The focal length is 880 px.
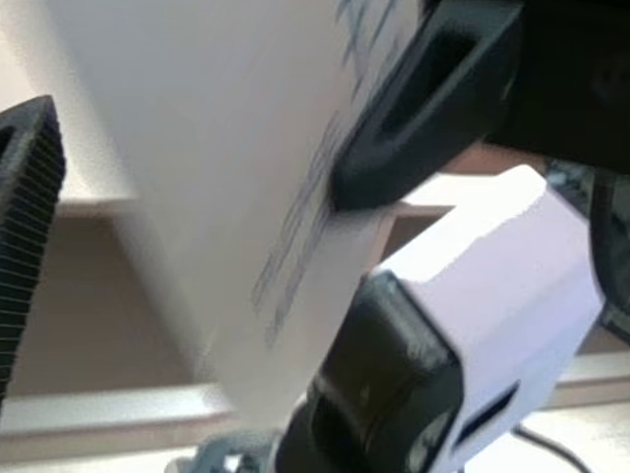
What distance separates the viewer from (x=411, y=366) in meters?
0.361

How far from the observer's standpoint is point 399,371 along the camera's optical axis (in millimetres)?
364

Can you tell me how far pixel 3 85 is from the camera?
2.902ft

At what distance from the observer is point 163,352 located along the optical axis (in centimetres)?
110.8

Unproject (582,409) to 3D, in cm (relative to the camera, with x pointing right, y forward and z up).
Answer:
(37.1, 126.0, -23.7)

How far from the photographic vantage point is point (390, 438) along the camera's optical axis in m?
0.376

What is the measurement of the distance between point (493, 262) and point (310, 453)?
121mm

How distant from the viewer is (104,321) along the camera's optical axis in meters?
1.129

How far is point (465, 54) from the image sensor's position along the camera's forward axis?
19.6cm

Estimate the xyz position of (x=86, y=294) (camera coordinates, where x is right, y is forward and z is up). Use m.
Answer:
(-0.303, 1.154, -0.075)

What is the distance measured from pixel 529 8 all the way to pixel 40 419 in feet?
2.948

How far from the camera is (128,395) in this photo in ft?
3.467

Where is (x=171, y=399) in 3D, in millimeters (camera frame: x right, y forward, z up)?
(-176, 1074, -194)

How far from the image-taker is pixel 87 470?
0.989 metres
